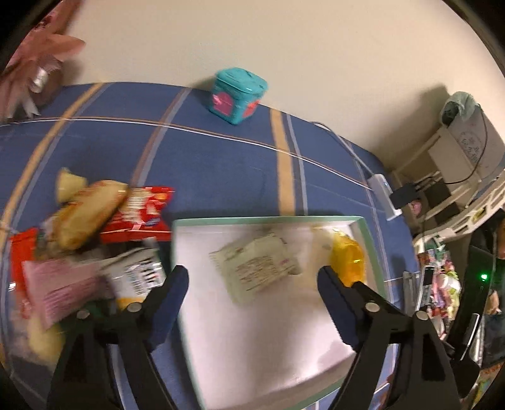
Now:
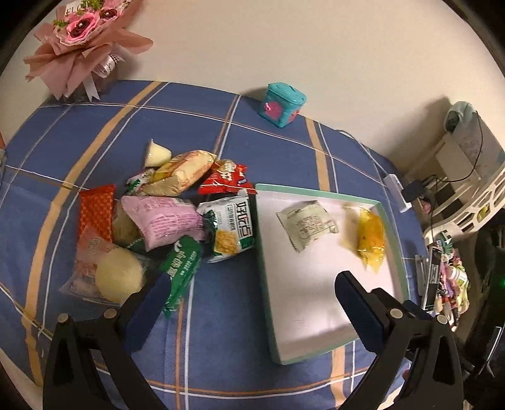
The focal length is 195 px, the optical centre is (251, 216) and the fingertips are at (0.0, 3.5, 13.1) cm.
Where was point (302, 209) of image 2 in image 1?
[246, 247]
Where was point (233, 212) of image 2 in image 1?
[135, 274]
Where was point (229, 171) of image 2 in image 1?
[135, 208]
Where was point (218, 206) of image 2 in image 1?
[114, 267]
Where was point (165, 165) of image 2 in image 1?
[66, 209]
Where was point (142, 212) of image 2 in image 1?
[33, 287]
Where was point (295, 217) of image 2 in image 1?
[236, 260]
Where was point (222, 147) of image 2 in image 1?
[149, 163]
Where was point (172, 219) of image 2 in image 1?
[64, 293]
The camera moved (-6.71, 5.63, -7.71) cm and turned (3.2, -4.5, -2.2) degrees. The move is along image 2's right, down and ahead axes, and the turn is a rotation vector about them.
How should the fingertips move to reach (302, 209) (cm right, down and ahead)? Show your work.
Match in image 1: (246, 247)
Lens distortion: small
With the camera's turn undone = (246, 247) rotated by (-3.2, 4.5, 2.2) degrees = (260, 258)
Shift in y = 258 − 209 = 49 px
Pixels from centre = 258 − 216 = 42 px
Depth = (focal length × move down − pixels from centre × move ahead) ÷ shift = (195 × 5.63 − 42 × (-7.71)) ÷ 49 = (1097.85 − (-323.82)) ÷ 49 = 1421.67 ÷ 49 = 29.0 cm
Right of the camera = (x − centre x) × depth ÷ focal length = (302 − 251) × 29.0 ÷ 195 = 7.6 cm
Down from the camera = (y − centre y) × depth ÷ focal length = (209 − 216) × 29.0 ÷ 195 = -1.0 cm
From the fingertips = (right, down, depth) − fingertips = (7.6, -1.0, 29.0) − (0.0, 3.5, 13.1) = (7.6, -4.5, 15.9) cm
If I closed now, would that point be between the fingertips? no
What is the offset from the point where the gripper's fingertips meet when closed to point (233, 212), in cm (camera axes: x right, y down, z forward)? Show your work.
Match in image 1: (135, 274)
Lens distortion: too large to triangulate
Estimated depth ≈ 21.8 cm
Right of the camera = (x − centre x) × depth ÷ focal length = (233 − 251) × 21.8 ÷ 195 = -2.0 cm
Down from the camera = (y − centre y) × depth ÷ focal length = (212 − 216) × 21.8 ÷ 195 = -0.4 cm
From the fingertips = (right, down, depth) − fingertips = (-2.0, -0.4, 21.8) − (0.0, 3.5, 13.1) = (-2.0, -3.9, 8.7) cm
If I closed now, would that point be between the fingertips? no
